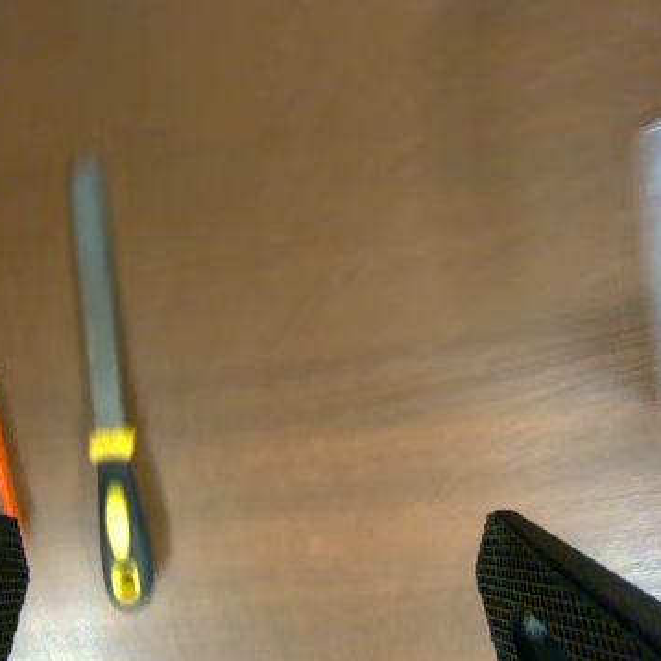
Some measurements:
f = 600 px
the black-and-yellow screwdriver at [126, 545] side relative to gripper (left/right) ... Left
